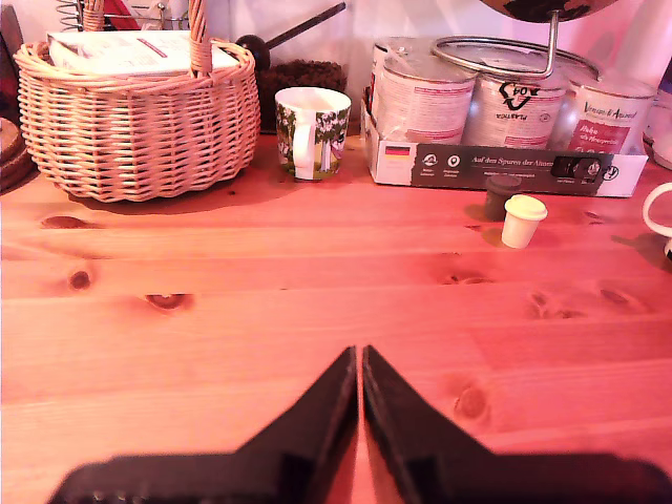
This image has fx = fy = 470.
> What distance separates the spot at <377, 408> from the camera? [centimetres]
Around 9.4 cm.
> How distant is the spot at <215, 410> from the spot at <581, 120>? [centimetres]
Around 47.4 cm.
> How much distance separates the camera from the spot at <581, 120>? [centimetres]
Around 51.6 cm.
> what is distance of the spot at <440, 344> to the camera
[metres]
Around 0.338 m.
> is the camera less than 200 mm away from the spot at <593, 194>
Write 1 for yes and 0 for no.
0
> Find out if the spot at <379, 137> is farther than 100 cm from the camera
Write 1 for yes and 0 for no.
0
